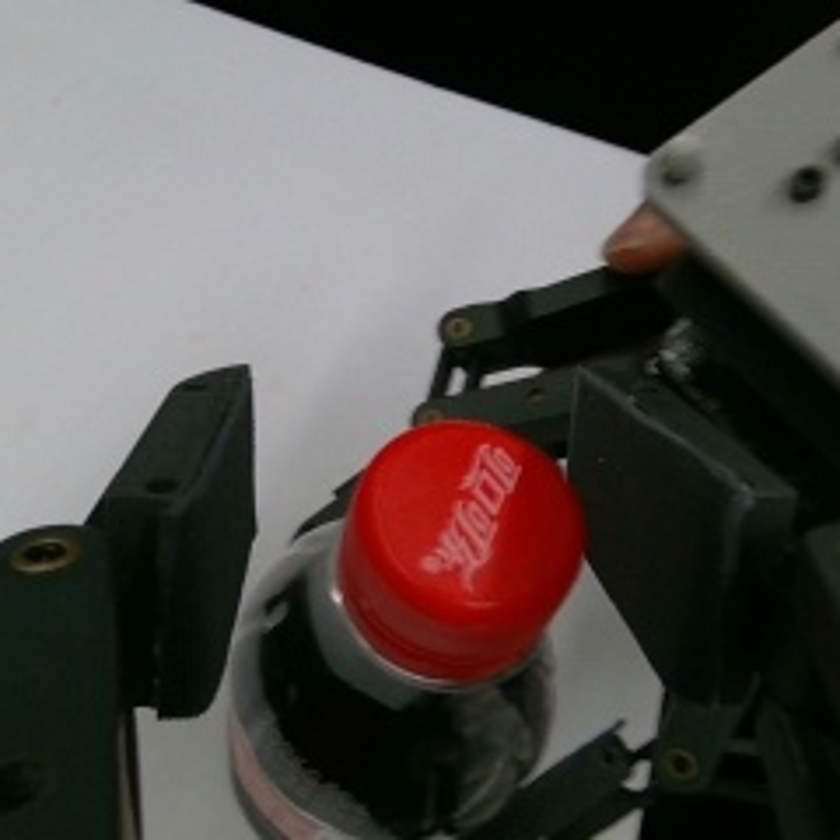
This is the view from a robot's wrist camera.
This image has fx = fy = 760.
Query: From the bottle located at [390, 726], in which camera directions and by how much does the red cap located at [460, 551] lie? Left/right, up/down, forward/back please. I need it in centimetres.
Result: right 1 centimetre / up 3 centimetres / back 2 centimetres
Query: Quick check: is the red cap located at [460, 551] narrow enough for fingers that open to 2 centimetres? Reply YES or NO.
Result: NO
